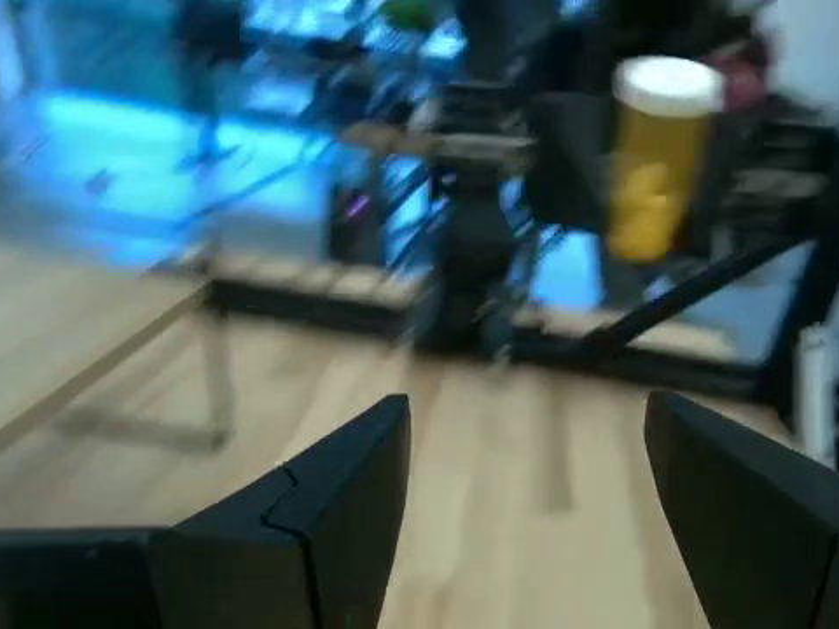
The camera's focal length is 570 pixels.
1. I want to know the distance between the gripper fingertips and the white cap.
~11.3 centimeters
